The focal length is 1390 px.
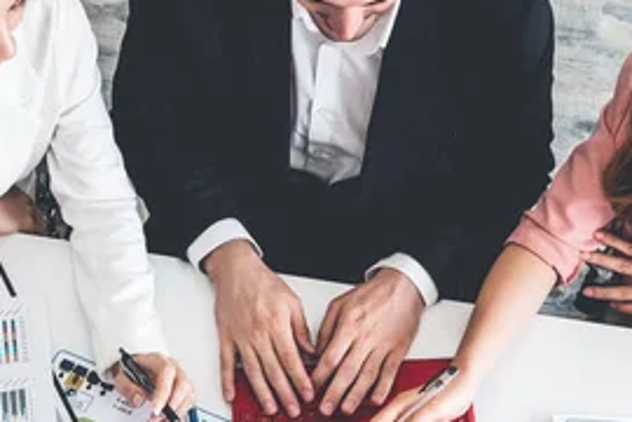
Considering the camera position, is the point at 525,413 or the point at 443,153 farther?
the point at 443,153

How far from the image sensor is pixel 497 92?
1.95 metres

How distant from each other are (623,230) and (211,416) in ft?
2.00

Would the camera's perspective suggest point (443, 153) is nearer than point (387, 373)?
No

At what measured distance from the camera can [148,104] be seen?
2008 mm

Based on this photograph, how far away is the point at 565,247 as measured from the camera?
6.01 feet

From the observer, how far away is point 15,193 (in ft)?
6.46

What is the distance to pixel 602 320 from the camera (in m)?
2.12

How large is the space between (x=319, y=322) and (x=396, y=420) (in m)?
0.23

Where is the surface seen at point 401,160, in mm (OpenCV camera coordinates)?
(124, -73, 2019)

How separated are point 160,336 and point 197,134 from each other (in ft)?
1.46

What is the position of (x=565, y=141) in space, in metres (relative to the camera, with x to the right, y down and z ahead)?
(0.52, -0.14, 2.90)

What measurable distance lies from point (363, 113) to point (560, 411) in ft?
1.87

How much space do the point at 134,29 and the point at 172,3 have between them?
93mm

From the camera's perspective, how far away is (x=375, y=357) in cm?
168

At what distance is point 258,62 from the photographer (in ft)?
6.36

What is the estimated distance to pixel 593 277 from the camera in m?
2.19

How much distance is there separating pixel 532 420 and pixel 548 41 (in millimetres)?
546

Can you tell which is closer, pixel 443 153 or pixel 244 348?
pixel 244 348

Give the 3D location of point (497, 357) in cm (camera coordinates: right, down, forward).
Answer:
(22, 18, 170)

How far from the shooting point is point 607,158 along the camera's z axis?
1804mm
